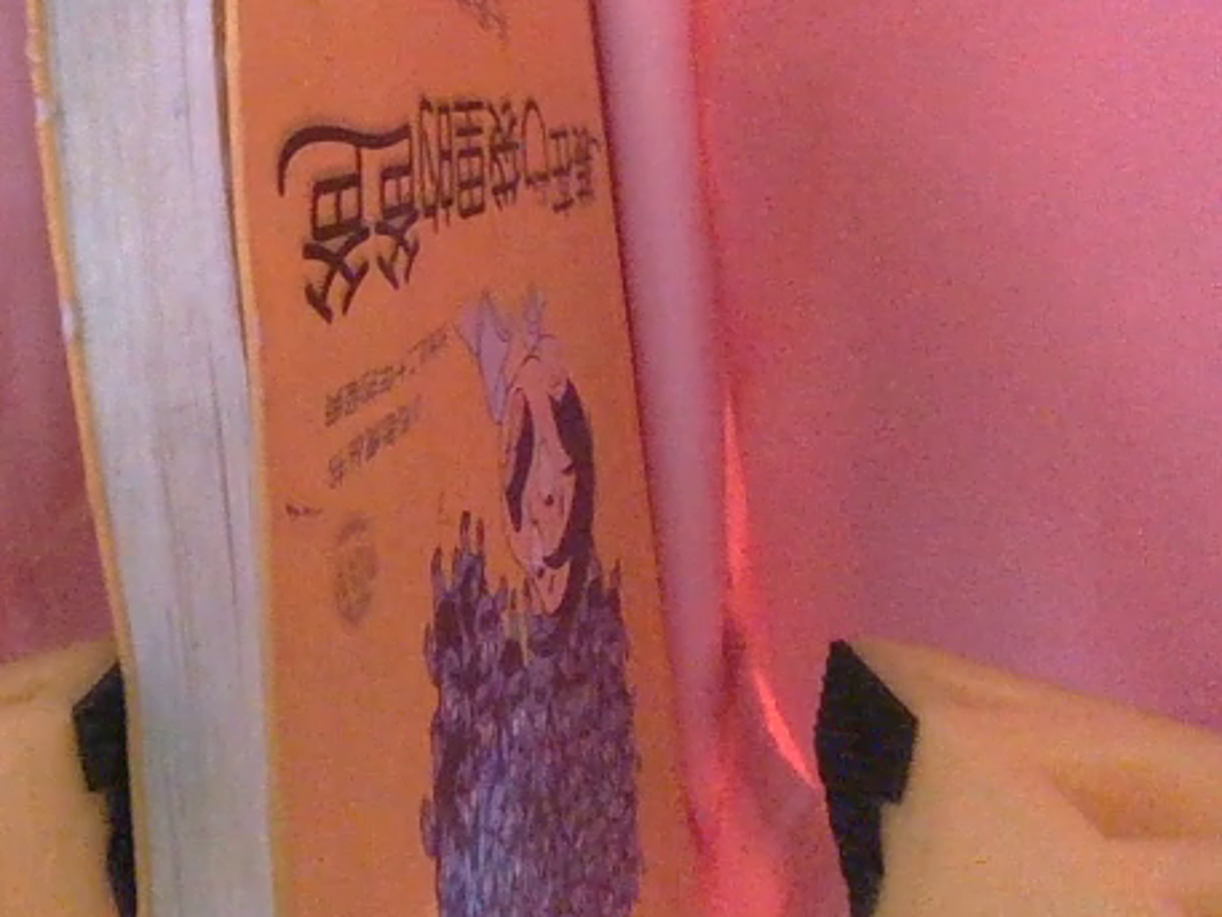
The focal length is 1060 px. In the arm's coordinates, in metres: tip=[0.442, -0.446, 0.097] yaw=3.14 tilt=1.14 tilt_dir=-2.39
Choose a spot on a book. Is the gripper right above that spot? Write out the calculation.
Book: at (327, 137)
Going straight down, the gripper lands at: (413, 683)
Error right in the image: about -0.019 m
Error up in the image: about 0.047 m
Image right, in the arm's axes = (cos(yaw), sin(yaw)) = (cos(3.14), sin(3.14)) = (-1.000, 0.002)
Image up, in the arm's axes = (-sin(yaw), cos(yaw)) = (-0.002, -1.000)
Move = error right * image right + error up * image up = -0.019 * (-1.000, 0.002) + 0.047 * (-0.002, -1.000) = (0.019, -0.047) m
Goal = tip + move = (0.442, -0.446) + (0.019, -0.047) = (0.461, -0.493) m
Distance to move = sqrt(0.019^2 + (-0.047)^2) = 0.051 m
Lined up (within 0.02 m)? 0.051 >= 0.02, so no
